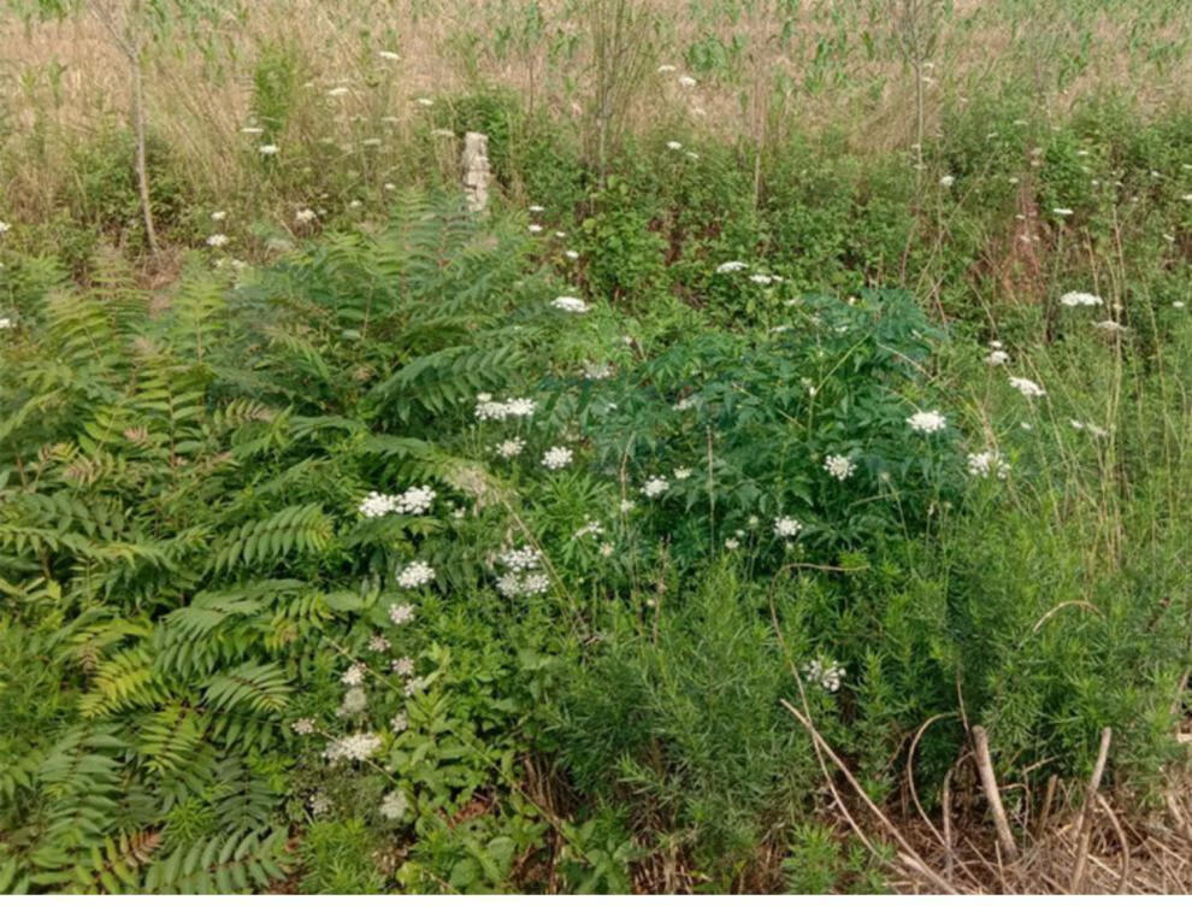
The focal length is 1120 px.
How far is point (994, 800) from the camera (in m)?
2.475
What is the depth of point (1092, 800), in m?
2.414
